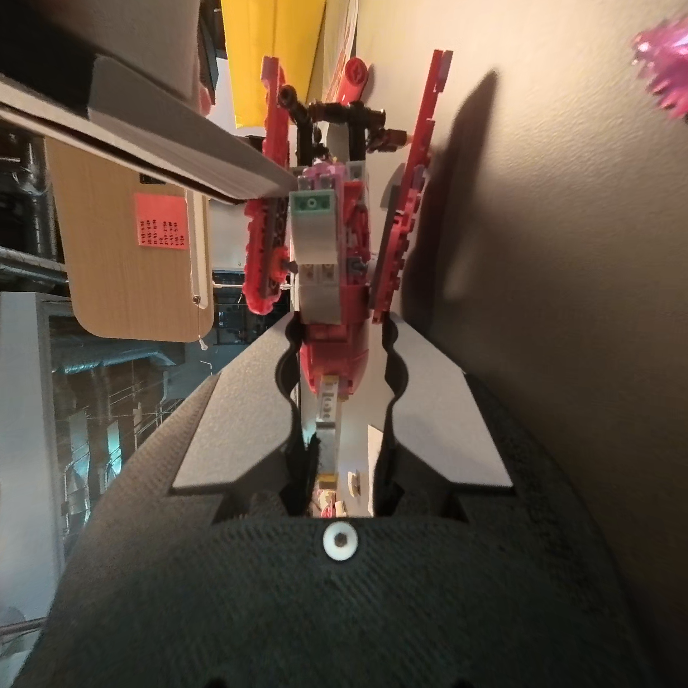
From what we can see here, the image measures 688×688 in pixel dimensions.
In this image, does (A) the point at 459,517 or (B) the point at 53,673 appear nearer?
(B) the point at 53,673

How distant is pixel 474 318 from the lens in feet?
0.321

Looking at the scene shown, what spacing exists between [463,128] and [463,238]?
39 millimetres

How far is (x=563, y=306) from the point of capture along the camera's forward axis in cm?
6.9

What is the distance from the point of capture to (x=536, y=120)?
0.076 metres

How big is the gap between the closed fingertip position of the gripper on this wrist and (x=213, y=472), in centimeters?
10.2

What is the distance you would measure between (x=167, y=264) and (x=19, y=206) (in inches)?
150.31

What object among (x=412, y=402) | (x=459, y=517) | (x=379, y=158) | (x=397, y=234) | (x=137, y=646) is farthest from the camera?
(x=379, y=158)

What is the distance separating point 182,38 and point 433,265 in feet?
0.345

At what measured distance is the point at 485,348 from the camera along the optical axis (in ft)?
0.306

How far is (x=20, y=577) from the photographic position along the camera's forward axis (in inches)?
92.12

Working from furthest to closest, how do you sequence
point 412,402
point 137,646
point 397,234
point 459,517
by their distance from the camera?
point 397,234 → point 412,402 → point 459,517 → point 137,646

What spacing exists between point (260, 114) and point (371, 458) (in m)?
0.503

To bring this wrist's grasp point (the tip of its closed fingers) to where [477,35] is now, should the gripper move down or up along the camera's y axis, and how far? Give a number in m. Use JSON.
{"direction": "up", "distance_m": 0.087}

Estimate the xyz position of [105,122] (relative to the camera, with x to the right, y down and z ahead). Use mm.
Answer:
(-61, -57, 74)

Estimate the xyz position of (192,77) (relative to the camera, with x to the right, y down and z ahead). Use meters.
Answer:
(-0.045, -0.079, 0.086)

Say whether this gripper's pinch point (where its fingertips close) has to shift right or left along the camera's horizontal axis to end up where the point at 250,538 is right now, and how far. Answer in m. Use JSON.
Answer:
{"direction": "left", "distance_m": 0.016}

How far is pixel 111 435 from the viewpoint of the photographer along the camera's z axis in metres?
3.988

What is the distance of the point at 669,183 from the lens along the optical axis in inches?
2.03

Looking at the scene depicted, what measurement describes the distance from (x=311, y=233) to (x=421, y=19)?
0.115 m

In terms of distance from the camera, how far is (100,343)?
3970 mm

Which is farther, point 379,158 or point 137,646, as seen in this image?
point 379,158

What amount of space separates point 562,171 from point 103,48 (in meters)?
0.117

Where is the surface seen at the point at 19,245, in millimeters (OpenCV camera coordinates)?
(-3110, -940, 2770)

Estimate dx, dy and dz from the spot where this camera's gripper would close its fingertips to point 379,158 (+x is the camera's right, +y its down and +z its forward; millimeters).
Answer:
(21, -96, 21)

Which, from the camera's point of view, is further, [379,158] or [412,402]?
[379,158]

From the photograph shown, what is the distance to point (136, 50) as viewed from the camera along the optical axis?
7.5cm
